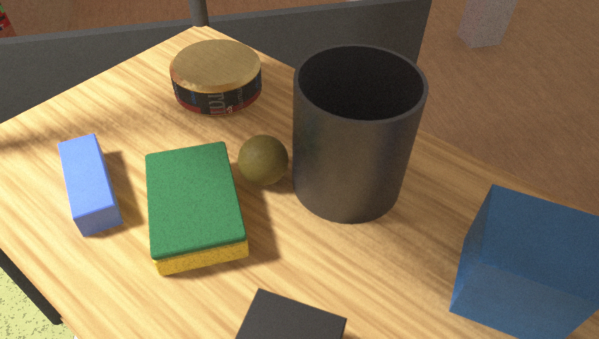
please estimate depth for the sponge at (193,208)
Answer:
Maybe 11.9 in.
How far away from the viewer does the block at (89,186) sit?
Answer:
Close to 12.5 in.
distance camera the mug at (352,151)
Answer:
I'd say 10.8 in.
